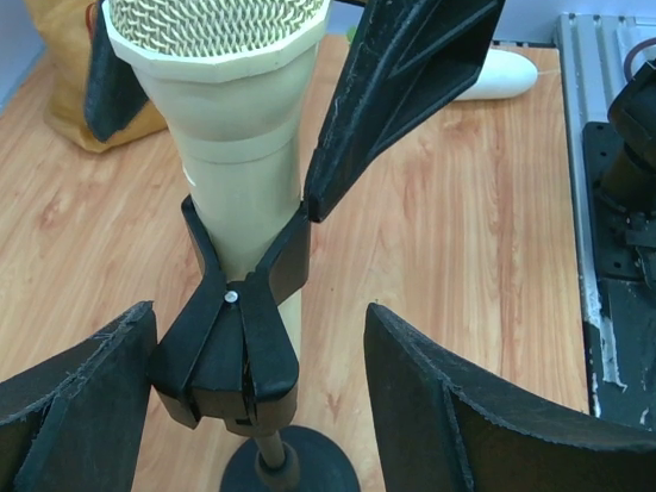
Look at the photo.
Give me the fingertip distance to the cream microphone @ (214, 25). Report lengths in centimeters. Number only.

8.1

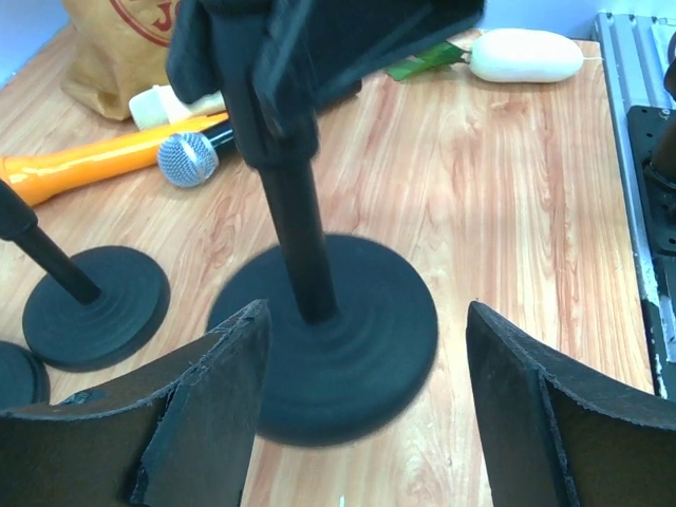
Give me the fingertip distance to the microphone @ (39, 176). Report lengths in centimeters. Number only.

40.8

